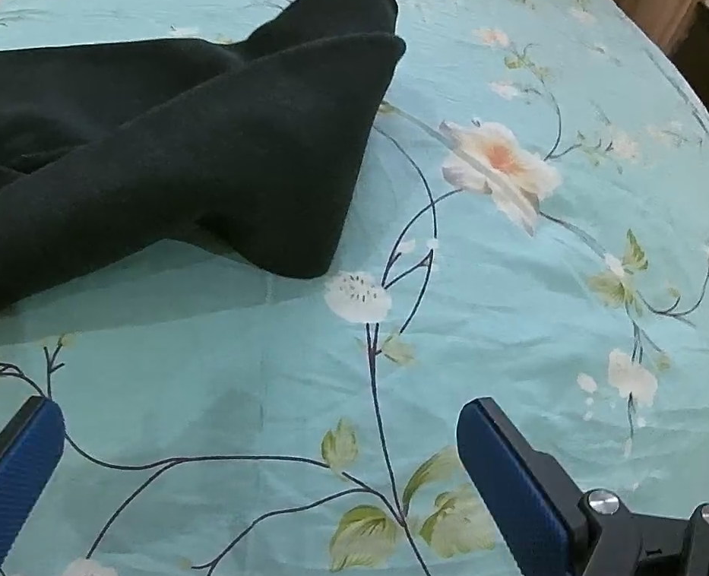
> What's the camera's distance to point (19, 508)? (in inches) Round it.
Around 3 in.
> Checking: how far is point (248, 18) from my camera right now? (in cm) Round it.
That's 38 cm.
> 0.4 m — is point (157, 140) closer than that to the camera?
yes
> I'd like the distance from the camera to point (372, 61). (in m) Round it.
Point (372, 61) sits about 0.24 m away.
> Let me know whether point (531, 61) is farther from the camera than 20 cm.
yes
